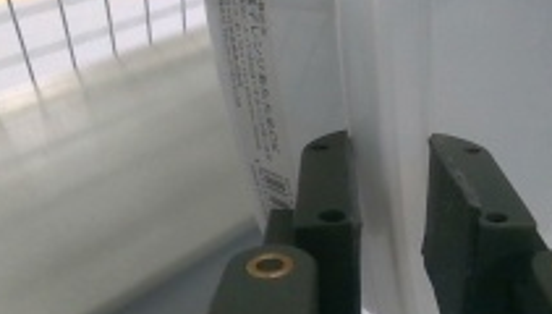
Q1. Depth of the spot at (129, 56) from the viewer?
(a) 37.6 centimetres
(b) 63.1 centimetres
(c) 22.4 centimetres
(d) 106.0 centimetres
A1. (a) 37.6 centimetres

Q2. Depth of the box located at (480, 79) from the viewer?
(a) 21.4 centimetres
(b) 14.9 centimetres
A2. (b) 14.9 centimetres

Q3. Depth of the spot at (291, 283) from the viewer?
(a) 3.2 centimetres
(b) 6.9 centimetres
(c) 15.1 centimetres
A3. (b) 6.9 centimetres

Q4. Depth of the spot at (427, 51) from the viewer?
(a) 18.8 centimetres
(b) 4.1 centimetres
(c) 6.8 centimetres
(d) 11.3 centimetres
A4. (d) 11.3 centimetres

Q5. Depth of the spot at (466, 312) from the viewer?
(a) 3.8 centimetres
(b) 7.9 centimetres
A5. (b) 7.9 centimetres

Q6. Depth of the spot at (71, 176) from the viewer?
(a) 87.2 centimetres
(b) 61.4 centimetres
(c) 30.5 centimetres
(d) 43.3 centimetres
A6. (c) 30.5 centimetres

